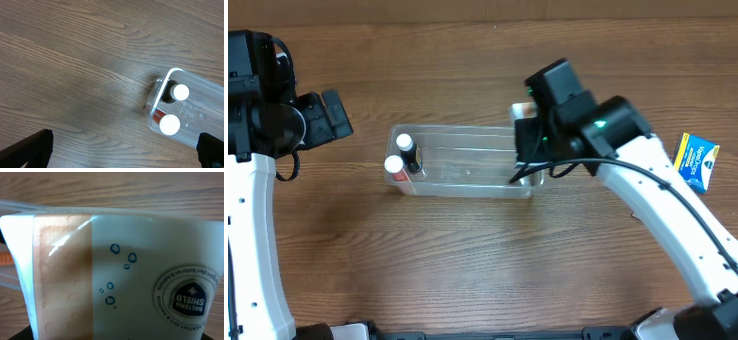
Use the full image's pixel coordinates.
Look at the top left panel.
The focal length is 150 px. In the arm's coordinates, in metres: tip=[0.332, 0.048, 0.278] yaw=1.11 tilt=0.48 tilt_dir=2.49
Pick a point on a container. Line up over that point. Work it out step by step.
Container: at (217, 116)
Where the gripper would land: (113, 99)
Gap right in the picture ≈ 0.279 m
Gap up in the picture ≈ -0.045 m
Picture right, in the arm's axes = (cos(yaw), sin(yaw)) = (cos(1.11), sin(1.11)) = (0.445, 0.896)
Picture up, in the arm's axes = (-sin(yaw), cos(yaw)) = (-0.896, 0.445)
Move = gap right · picture right + gap up · picture up = 0.279 · (0.445, 0.896) + (-0.045) · (-0.896, 0.445) = (0.164, 0.230) m
New position = tip + move = (0.332, 0.048) + (0.164, 0.230) = (0.496, 0.278) m
Distance to move = √(0.164² + 0.230²) = 0.282 m
Lined up before moving (within 0.02 m)? 0.282 ≥ 0.02, so no
